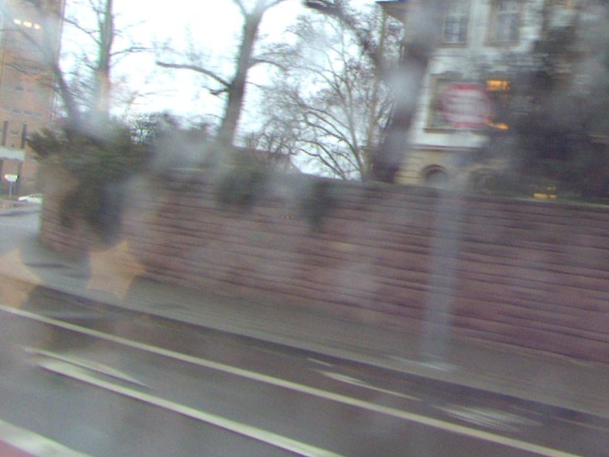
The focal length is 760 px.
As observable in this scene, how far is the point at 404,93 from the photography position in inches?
653

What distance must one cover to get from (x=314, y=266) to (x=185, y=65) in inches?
759

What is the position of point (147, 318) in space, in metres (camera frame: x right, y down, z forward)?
(-2.37, 1.37, 12.68)

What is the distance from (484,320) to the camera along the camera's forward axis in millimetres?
11977

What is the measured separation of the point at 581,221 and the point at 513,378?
9.64ft

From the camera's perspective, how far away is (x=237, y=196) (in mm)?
15924

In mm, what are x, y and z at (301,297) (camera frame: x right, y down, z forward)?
(-20, 1241, 14613)

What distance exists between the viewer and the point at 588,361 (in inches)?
423

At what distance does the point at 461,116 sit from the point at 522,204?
2.53 metres

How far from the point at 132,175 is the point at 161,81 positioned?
13246 millimetres

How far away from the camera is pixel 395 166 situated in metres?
16.9

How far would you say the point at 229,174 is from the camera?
632 inches

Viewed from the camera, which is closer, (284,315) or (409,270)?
(409,270)

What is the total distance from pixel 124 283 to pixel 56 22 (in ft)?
53.1

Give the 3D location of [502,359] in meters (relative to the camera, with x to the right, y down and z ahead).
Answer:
(3.00, 1.93, 11.28)

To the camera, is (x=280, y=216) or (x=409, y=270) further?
(x=280, y=216)

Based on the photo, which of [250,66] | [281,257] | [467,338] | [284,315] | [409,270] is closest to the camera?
[467,338]

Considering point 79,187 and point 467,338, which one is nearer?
point 467,338

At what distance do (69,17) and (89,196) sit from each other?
11.8m

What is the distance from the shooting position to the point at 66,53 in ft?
110

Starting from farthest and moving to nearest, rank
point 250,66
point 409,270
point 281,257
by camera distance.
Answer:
point 250,66 → point 281,257 → point 409,270

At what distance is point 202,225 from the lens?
54.5 feet

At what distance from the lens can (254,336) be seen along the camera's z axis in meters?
11.2
